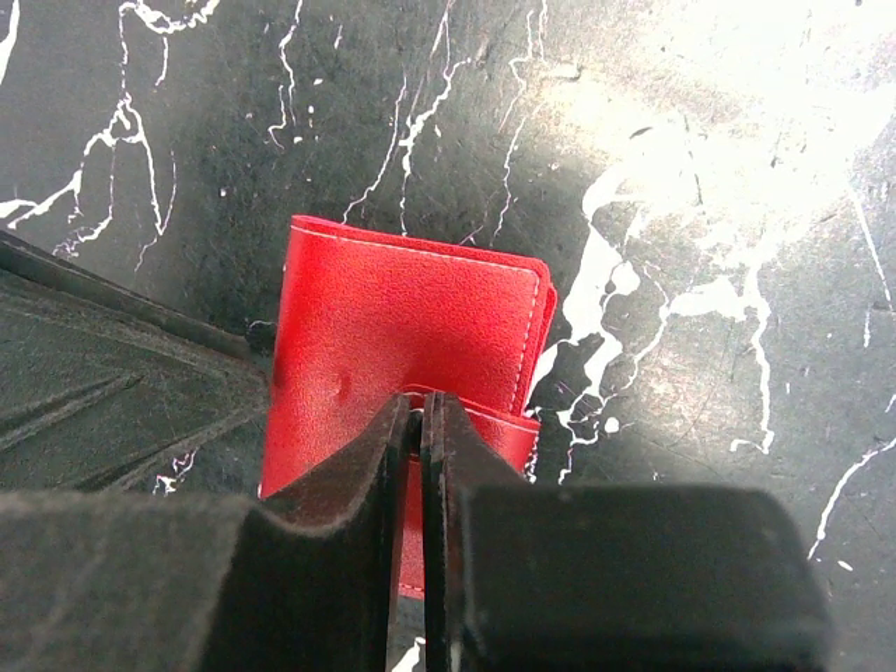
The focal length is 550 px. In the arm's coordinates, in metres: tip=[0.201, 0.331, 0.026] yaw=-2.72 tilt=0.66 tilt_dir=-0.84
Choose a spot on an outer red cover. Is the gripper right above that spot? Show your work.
Outer red cover: at (387, 314)
Spot straight below the gripper: (419, 403)
Gap right in the picture ≈ -0.010 m
Gap up in the picture ≈ 0.024 m
Picture right, in the arm's axes = (cos(yaw), sin(yaw)) = (cos(-2.72), sin(-2.72)) = (-0.912, -0.409)
Picture up, in the arm's axes = (-sin(yaw), cos(yaw)) = (0.409, -0.912)
Move = gap right × picture right + gap up × picture up = -0.010 × (-0.912, -0.409) + 0.024 × (0.409, -0.912) = (0.019, -0.018) m
Target = tip + move = (0.201, 0.331) + (0.019, -0.018) = (0.220, 0.313) m
Distance to move = √(0.019² + (-0.018)²) = 0.026 m
Lined up (within 0.02 m)? 0.026 ≥ 0.02, so no
